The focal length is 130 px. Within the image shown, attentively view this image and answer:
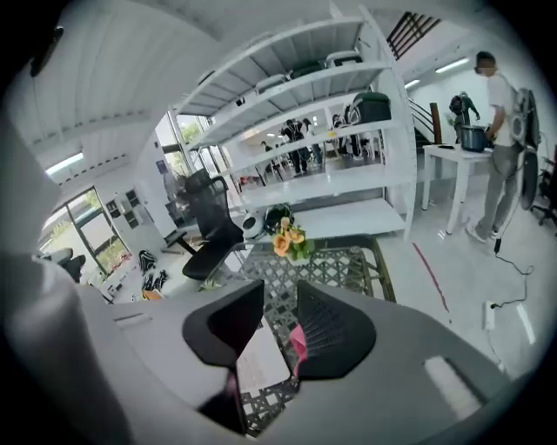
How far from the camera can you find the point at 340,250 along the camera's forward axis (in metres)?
0.408

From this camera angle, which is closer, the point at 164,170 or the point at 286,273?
the point at 286,273

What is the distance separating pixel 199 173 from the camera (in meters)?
1.094

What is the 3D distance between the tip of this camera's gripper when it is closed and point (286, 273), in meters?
0.336

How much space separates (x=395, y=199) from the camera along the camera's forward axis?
1.215 meters

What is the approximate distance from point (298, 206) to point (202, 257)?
131.7 cm

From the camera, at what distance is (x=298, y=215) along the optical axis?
5.662 feet

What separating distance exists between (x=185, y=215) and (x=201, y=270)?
3.552 m

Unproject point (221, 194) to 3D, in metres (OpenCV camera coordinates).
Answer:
(-0.528, -0.217, 1.125)

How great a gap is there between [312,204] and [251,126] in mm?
1279

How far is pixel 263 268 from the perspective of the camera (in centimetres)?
46.6

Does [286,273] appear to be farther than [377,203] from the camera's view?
No

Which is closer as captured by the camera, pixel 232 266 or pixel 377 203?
pixel 232 266

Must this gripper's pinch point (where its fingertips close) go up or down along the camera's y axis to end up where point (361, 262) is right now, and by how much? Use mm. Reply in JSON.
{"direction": "down", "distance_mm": 77}

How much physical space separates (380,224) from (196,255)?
1792 mm

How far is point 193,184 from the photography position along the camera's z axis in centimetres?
114.0

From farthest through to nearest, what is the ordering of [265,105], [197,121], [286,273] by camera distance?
[197,121], [265,105], [286,273]

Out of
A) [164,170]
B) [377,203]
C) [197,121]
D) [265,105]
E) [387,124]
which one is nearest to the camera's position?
[387,124]

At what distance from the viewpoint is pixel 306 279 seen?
14.41 inches

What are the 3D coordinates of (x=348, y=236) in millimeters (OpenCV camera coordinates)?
(245, 67, 433)

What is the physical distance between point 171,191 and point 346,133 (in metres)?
4.921

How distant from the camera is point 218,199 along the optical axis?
1.144 metres

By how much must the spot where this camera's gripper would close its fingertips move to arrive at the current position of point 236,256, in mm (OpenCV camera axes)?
(-193, 127, 471)

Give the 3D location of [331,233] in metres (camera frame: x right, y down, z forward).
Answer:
(0.499, 0.148, 1.216)

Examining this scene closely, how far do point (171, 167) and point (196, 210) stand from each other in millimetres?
4225

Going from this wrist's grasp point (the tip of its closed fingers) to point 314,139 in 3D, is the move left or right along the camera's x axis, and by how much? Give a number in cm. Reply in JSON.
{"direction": "right", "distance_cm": 25.5}

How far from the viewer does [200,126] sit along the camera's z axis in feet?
17.388
